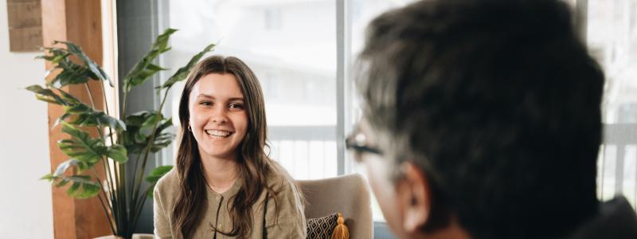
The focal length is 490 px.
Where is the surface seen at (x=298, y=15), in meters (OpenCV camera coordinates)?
(-0.12, -0.60, 2.80)

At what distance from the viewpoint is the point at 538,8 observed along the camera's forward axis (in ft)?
1.44

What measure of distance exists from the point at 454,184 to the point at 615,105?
2337 millimetres

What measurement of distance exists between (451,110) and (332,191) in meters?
1.57

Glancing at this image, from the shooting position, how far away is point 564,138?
16.9 inches

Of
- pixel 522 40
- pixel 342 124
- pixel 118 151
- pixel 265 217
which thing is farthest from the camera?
pixel 342 124

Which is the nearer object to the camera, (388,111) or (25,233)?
(388,111)

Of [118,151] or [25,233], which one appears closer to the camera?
[118,151]

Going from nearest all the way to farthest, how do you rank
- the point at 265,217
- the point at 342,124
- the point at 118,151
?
the point at 265,217 → the point at 118,151 → the point at 342,124

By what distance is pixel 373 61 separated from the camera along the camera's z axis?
47 centimetres

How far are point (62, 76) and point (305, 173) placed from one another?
56.8 inches

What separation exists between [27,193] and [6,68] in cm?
79

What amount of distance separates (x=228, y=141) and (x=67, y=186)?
5.29 feet

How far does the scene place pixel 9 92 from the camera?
301 centimetres

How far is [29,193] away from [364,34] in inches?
126

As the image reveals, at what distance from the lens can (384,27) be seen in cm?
46

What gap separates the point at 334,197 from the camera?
195 cm

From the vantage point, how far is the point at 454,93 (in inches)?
16.6

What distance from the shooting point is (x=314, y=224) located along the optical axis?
71.6 inches

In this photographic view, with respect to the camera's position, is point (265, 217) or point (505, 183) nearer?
point (505, 183)

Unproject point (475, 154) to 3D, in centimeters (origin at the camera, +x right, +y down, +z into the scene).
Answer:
(14, 3, 43)

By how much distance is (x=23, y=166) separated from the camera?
9.95 ft

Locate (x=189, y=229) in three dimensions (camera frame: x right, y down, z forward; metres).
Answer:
(-0.44, 0.38, 1.66)
